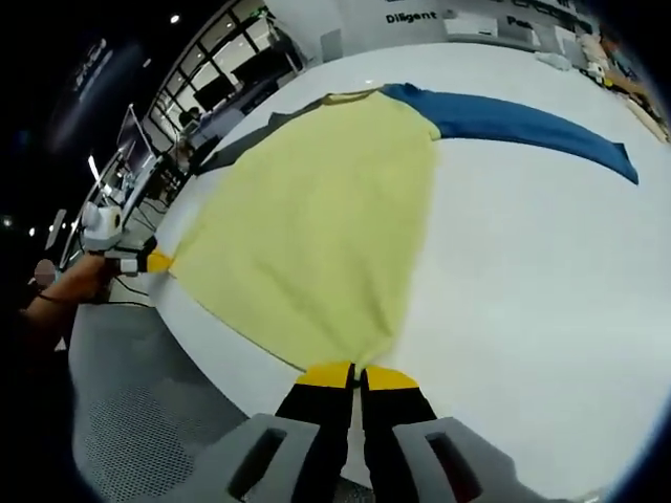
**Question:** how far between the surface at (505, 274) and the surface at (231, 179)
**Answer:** roughly 39.4 centimetres

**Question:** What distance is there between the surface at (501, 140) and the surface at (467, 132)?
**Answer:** roughly 4.0 centimetres

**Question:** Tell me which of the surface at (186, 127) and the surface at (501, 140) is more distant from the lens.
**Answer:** the surface at (186, 127)

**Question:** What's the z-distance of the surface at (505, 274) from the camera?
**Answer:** roughly 11.7 centimetres

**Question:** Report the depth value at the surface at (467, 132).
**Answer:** roughly 18.5 centimetres

